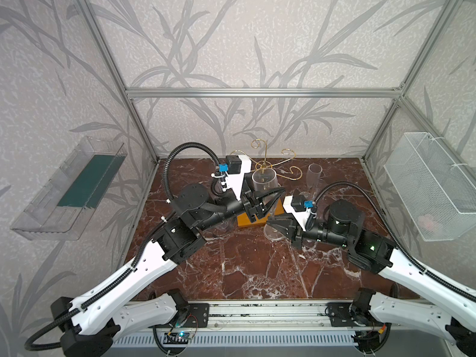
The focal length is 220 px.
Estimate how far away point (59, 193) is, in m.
0.66
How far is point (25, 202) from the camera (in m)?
0.56
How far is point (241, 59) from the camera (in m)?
0.88
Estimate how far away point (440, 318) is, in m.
0.49
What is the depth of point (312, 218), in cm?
51.2
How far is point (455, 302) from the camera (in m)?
0.42
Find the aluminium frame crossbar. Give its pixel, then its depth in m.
(372, 92), 0.955 m
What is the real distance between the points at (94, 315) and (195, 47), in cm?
87.1
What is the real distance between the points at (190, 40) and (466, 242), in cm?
116.3
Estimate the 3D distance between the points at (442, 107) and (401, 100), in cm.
19.5
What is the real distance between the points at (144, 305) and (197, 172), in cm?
70.7
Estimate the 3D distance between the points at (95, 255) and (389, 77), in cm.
136.3
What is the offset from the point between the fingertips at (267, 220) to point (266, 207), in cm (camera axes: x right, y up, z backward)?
-1.1, 4.9, 11.2
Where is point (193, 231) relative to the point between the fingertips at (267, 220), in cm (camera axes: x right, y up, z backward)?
-16.2, 0.8, 15.4
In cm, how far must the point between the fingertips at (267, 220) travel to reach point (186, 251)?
23.9
